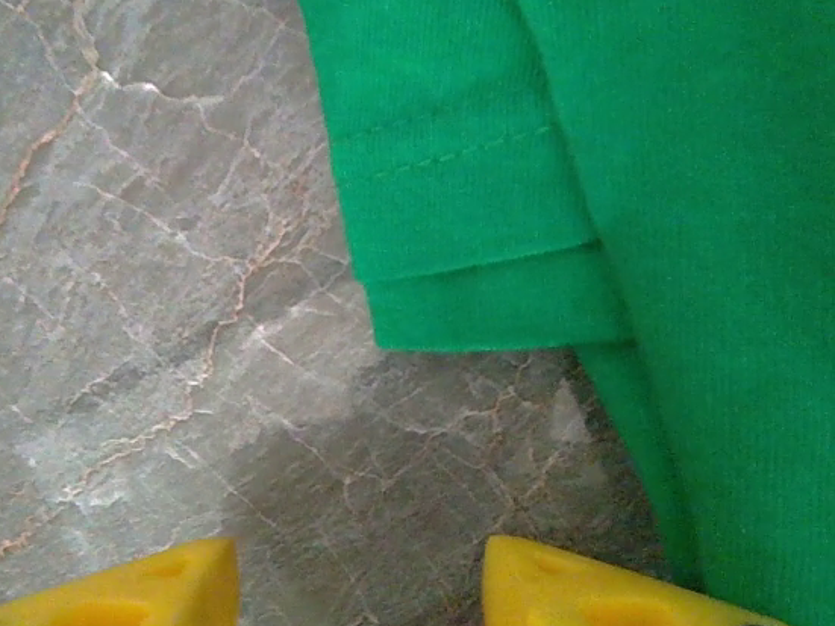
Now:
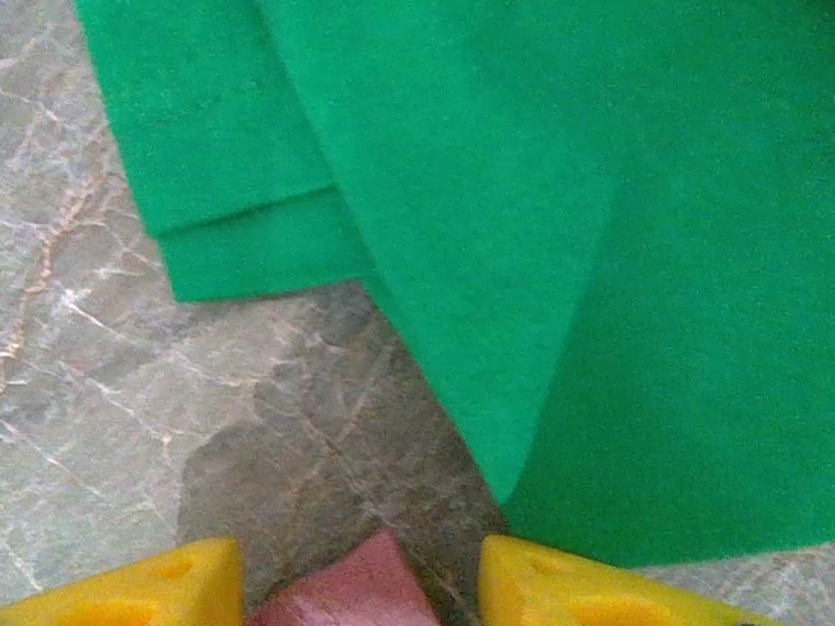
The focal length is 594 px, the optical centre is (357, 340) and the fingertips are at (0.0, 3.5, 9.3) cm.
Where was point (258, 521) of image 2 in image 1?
[434, 570]
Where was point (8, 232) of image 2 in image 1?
[205, 265]
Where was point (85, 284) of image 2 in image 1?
[277, 320]
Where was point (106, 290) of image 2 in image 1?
[298, 327]
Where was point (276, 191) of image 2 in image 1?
[513, 250]
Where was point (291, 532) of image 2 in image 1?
[468, 584]
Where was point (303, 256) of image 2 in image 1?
[530, 316]
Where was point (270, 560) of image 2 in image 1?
[443, 609]
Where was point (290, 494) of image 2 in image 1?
[470, 546]
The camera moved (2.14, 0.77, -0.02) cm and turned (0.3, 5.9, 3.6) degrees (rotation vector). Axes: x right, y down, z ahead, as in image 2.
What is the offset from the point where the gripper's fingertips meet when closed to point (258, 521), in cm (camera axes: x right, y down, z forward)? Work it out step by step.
Match in image 1: (434, 570)
Lens distortion: small
Corrected for the turn = (434, 570) rotated by (-0.3, -5.9, -3.6) degrees = (387, 568)
Disparity in x = 387 - 258 = 129 px
Pixels from centre = 387 - 357 = 30 px
Depth = (focal length * move right - pixels from centre * move ahead) / disparity = (594 * 2.14 - 30 * (-0.02)) / 129 = (1271.16 - (-0.6)) / 129 = 1271.76 / 129 = 9.9 cm
Right of the camera = (x - centre x) * depth / focal length = (258 - 357) * 9.9 / 594 = -1.7 cm
Down from the camera = (y - centre y) * depth / focal length = (521 - 340) * 9.9 / 594 = 3.0 cm
Offset = (right, down, depth) - fingertips = (-1.7, 3.0, 9.9) - (0.0, 3.5, 9.3) = (-1.7, -0.5, 0.6) cm
Between the fingers? maybe
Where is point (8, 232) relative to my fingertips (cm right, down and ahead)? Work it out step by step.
Match in image 1: (205, 265)
Lens distortion: small
Corrected for the turn = (205, 265) rotated by (-0.3, -5.9, -3.6) degrees = (133, 278)
Disparity in x = 133 - 8 = 125 px
Pixels from centre = 133 - 357 = -224 px
Depth = (focal length * move right - pixels from centre * move ahead) / disparity = (594 * 2.14 - (-224) * (-0.02)) / 125 = (1271.16 - 4.48) / 125 = 1266.68 / 125 = 10.1 cm
Right of the camera = (x - centre x) * depth / focal length = (8 - 357) * 10.1 / 594 = -5.9 cm
Down from the camera = (y - centre y) * depth / focal length = (232 - 340) * 10.1 / 594 = -1.8 cm
Offset = (right, down, depth) - fingertips = (-5.9, -1.8, 10.1) - (0.0, 3.5, 9.3) = (-5.9, -5.3, 0.8) cm
Between the fingers? no
